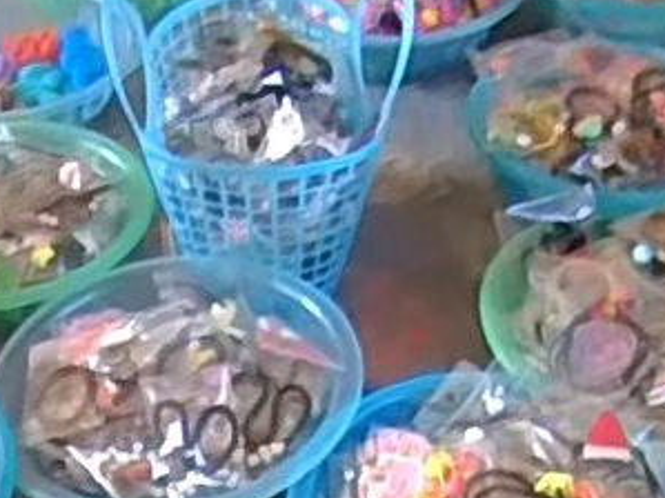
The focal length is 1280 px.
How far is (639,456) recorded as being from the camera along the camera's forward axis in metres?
0.756

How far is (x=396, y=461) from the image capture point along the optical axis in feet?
2.476

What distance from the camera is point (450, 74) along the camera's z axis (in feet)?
3.947

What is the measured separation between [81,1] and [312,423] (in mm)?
631

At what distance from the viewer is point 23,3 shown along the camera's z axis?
4.154ft

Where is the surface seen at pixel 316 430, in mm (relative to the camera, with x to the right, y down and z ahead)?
(-10, 112, 796)

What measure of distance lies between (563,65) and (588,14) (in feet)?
0.458

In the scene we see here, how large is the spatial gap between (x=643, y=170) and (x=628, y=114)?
6.7cm

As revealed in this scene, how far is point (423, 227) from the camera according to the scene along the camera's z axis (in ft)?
3.452

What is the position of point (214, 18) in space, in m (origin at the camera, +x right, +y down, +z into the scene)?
(-0.096, -0.187, 1.043)

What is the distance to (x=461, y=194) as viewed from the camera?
1105 mm

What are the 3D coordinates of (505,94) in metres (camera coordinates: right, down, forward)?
(0.140, -0.127, 1.084)

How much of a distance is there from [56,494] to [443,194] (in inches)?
18.74

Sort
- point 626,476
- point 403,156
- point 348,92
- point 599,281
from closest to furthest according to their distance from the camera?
point 626,476, point 599,281, point 348,92, point 403,156

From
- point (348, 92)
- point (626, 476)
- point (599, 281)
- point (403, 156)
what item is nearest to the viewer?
point (626, 476)

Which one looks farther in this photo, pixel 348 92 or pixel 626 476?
pixel 348 92

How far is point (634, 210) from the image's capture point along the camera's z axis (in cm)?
95.2

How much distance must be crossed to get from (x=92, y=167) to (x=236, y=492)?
337 mm

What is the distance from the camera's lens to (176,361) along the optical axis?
32.56 inches

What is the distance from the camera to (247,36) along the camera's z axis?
1.019 metres

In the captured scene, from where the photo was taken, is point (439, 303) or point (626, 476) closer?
point (626, 476)

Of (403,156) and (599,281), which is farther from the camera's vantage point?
(403,156)

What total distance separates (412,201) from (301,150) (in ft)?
0.784
